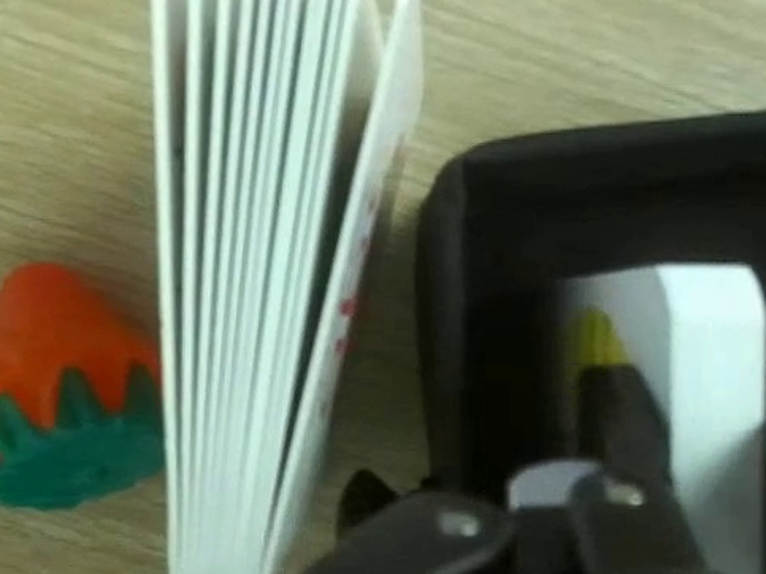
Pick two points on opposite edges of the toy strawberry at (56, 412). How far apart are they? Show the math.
Real size ≈ 5.0 cm
Opposite edges: (56, 264), (56, 509)
Apparent size = 509 - 264 = 245 px
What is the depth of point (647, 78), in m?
0.259
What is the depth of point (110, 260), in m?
0.255
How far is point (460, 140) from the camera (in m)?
0.258
